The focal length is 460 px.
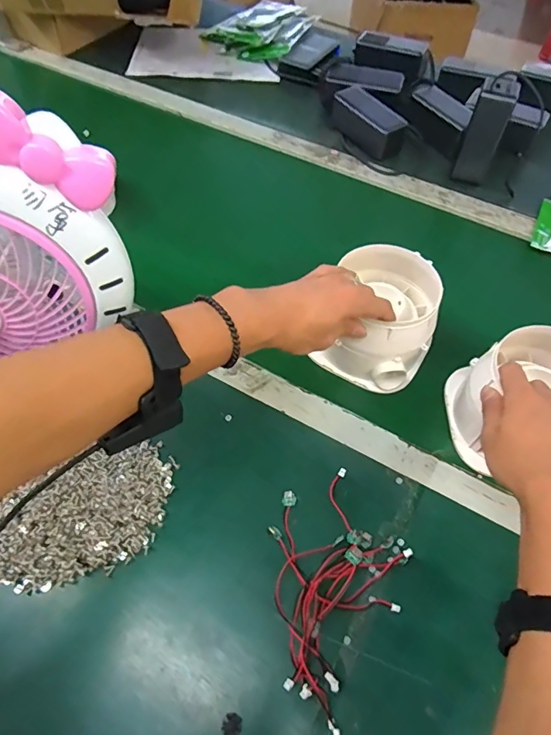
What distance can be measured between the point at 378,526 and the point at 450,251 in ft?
1.747

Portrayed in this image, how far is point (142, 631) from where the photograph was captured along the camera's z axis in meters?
0.373

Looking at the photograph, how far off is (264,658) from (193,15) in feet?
3.285

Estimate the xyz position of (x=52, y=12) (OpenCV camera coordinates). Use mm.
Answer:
(-388, -614, 831)

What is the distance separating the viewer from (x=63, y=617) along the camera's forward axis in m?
0.379

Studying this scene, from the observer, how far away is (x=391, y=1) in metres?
1.674

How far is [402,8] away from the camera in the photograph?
1683mm

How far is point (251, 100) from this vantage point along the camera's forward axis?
0.881 m

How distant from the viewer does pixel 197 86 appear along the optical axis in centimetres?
89.0

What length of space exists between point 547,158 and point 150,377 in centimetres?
83.1

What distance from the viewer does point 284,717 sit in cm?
34.5

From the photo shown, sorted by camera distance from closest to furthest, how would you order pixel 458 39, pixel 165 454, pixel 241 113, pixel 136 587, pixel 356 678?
pixel 356 678 → pixel 136 587 → pixel 165 454 → pixel 241 113 → pixel 458 39

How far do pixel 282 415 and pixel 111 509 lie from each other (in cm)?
19.4

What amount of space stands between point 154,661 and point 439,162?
0.806 meters

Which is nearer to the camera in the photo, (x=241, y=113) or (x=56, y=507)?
(x=56, y=507)

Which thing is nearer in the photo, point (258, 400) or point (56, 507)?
point (56, 507)

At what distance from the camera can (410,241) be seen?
82.7cm

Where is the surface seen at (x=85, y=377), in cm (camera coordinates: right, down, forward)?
(-11.4, 0.6, 27.5)

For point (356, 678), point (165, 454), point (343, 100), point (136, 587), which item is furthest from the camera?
point (343, 100)

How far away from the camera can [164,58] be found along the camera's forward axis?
940 mm

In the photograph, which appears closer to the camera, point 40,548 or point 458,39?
point 40,548

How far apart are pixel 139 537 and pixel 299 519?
14.9 centimetres

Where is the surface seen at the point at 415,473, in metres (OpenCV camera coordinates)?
(0.142, 0.108, 0.454)
